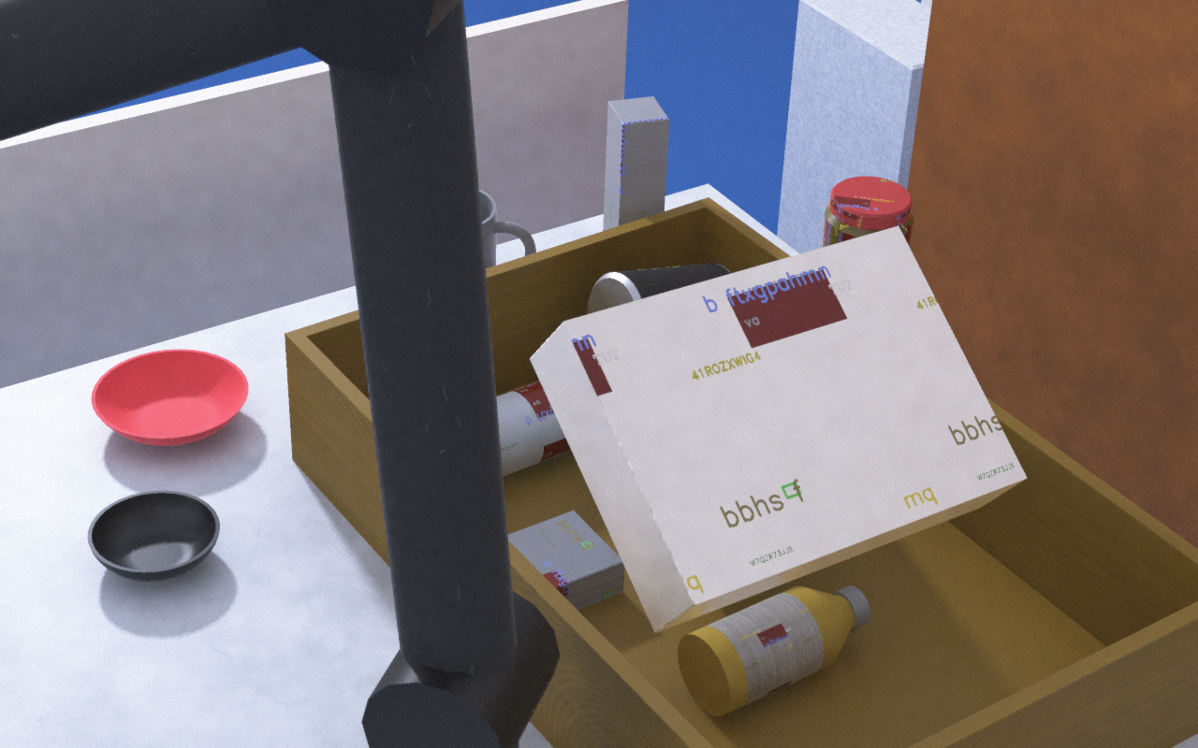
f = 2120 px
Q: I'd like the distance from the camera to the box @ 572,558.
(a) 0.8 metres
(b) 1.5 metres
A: b
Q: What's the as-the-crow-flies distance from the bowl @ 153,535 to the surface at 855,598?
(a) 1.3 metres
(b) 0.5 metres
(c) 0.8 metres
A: b
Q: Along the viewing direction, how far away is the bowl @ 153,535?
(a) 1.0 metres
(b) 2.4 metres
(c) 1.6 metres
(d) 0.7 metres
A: c
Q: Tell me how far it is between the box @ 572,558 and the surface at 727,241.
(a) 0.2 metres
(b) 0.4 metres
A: b
